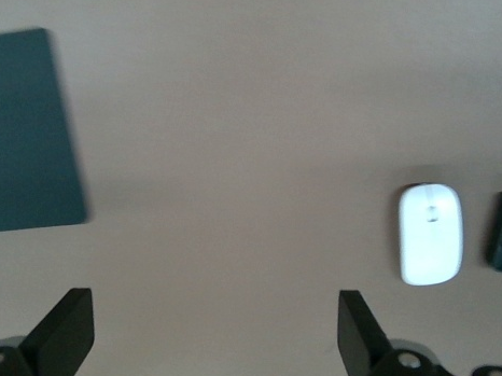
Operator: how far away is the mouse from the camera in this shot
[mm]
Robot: Seen from the camera, the mouse lies at a depth of 410 millimeters.
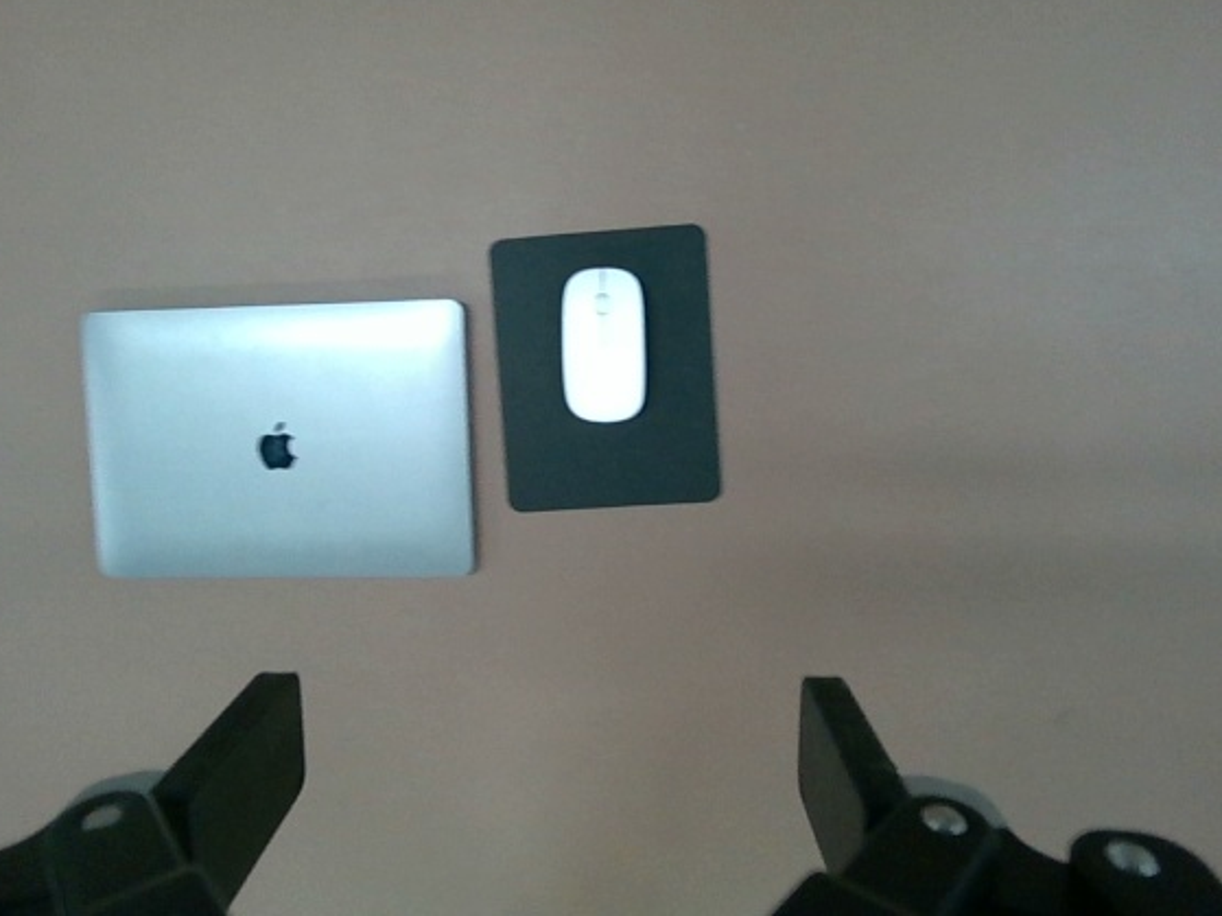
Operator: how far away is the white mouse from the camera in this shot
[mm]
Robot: Seen from the camera, the white mouse lies at a depth of 622 millimeters.
